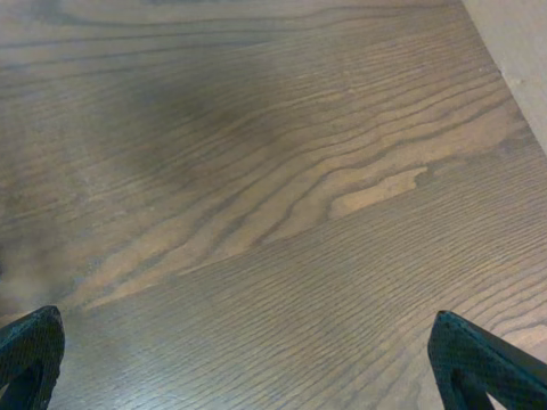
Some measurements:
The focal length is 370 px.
Are the camera and the spot at (135,357) separated by more than 20 cm?
Yes
How much extra distance from the camera does the spot at (308,63) have compared with the spot at (86,346), in cm? No need to be exact.
12
camera to the spot at (295,180) distance pls
In cm, please. No need to be exact.
35
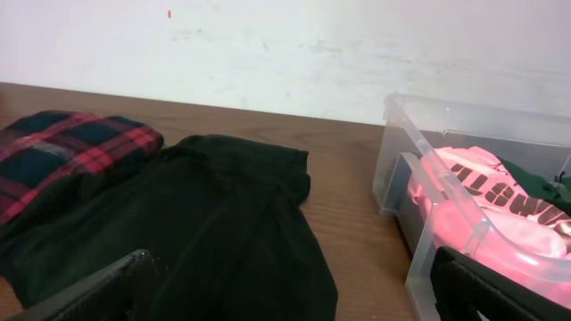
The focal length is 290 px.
Are the camera and the spot at (382,110) separated by more than 200 cm?
No
How much extra distance from the camera does the spot at (349,37) have compared with the spot at (26,264), in cm? No need to be exact.
32
camera to the spot at (85,57) distance pls
In cm, please. No need to be exact.
56
